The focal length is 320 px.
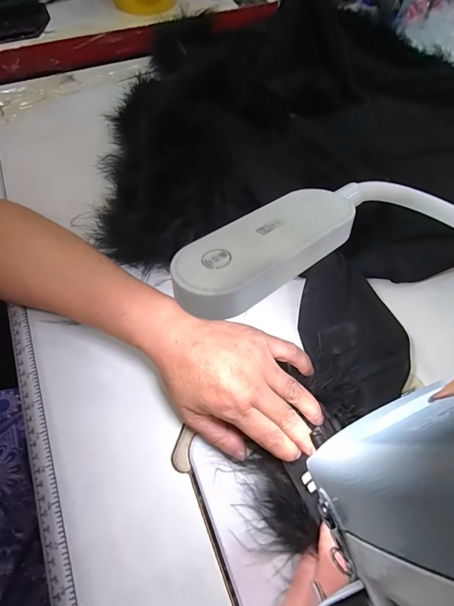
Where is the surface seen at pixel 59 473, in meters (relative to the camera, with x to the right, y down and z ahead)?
(-0.127, 0.127, 0.246)

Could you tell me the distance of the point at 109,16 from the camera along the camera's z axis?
17.88 inches

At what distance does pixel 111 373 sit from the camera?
277mm

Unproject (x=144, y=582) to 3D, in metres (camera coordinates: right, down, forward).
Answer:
(-0.055, 0.181, 0.225)

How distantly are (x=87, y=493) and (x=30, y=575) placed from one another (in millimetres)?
236

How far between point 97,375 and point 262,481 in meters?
0.16

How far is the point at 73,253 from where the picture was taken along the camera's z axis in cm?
25.3

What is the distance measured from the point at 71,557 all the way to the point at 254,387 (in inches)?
6.69

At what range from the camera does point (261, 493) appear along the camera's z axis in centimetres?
24.8

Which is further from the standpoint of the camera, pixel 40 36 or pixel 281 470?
pixel 40 36

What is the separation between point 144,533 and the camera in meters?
0.24

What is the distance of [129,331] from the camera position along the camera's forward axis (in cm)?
24.7

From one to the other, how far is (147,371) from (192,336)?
6.2 centimetres

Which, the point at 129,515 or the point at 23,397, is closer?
the point at 129,515

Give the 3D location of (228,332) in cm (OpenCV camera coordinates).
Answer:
(0.0, 2.2, 25.1)

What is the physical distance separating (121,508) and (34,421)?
0.325ft

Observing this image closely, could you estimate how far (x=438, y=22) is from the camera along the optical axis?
19.62 inches

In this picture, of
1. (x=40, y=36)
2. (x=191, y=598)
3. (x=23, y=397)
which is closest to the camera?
(x=191, y=598)

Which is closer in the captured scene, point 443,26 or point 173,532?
point 173,532

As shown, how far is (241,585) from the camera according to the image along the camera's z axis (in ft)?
0.77

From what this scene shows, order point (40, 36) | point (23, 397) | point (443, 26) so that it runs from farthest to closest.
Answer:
point (443, 26)
point (40, 36)
point (23, 397)

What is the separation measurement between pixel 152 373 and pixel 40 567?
0.29 m

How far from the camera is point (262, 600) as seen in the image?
0.758 feet
